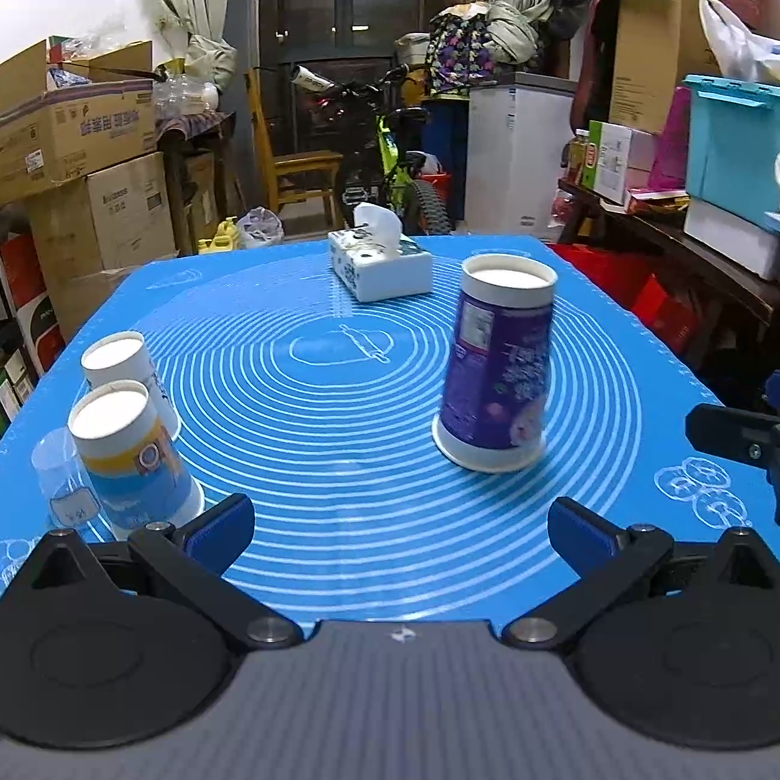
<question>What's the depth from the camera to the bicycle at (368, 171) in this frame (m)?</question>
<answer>Roughly 1.578 meters from the viewpoint.</answer>
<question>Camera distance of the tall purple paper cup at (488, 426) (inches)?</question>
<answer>About 10.7 inches from the camera.</answer>
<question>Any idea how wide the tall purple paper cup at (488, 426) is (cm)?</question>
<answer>The tall purple paper cup at (488, 426): about 6.1 centimeters.</answer>
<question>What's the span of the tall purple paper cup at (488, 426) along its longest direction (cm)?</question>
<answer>close to 13.9 centimeters</answer>
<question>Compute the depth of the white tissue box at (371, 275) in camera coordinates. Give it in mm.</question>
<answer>The camera is 476 millimeters from the white tissue box at (371, 275).</answer>
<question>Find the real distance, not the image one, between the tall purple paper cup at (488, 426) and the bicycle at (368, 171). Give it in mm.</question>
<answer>I get 1579 millimeters.</answer>
